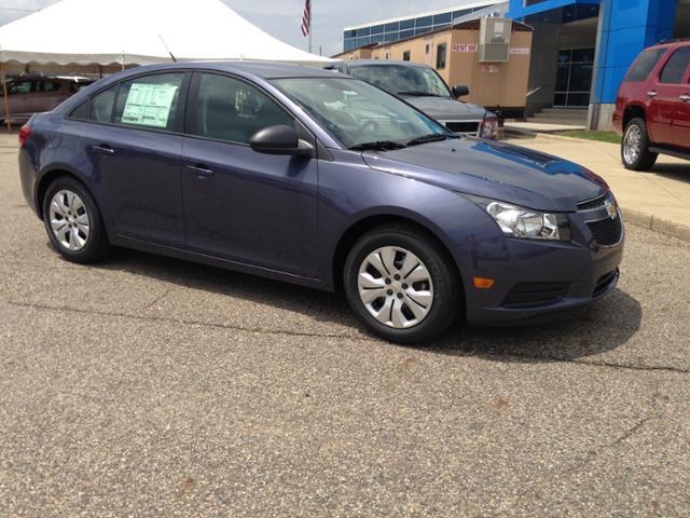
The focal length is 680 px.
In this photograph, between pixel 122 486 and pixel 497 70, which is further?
pixel 497 70

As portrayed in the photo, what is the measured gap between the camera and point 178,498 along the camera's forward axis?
100 inches

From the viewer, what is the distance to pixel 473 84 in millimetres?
21500

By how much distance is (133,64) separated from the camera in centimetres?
2017

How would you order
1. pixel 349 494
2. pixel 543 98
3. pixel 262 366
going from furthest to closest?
pixel 543 98 > pixel 262 366 > pixel 349 494

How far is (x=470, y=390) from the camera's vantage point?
3.41 metres

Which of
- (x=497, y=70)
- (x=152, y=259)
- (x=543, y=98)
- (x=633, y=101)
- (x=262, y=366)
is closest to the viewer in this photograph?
(x=262, y=366)

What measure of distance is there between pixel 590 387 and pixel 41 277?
4026 mm

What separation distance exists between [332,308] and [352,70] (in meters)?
7.47

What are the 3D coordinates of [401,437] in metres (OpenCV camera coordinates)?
(0.25, 0.78, 2.97)

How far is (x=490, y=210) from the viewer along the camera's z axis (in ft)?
11.9

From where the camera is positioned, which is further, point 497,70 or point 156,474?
point 497,70

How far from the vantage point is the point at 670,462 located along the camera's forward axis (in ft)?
9.15

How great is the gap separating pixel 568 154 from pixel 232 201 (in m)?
10.2

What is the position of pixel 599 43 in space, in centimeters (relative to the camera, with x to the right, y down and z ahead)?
(717, -604, 1900)

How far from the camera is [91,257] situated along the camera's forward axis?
5395 mm

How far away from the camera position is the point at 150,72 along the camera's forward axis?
5023 millimetres

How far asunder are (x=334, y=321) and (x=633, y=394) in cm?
182

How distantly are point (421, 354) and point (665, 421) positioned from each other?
129cm

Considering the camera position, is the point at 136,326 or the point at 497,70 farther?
the point at 497,70

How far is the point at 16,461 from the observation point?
278 cm

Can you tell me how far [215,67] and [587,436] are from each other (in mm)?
3382

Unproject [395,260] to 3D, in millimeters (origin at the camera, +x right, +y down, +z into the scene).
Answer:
(288, 9, 3889)
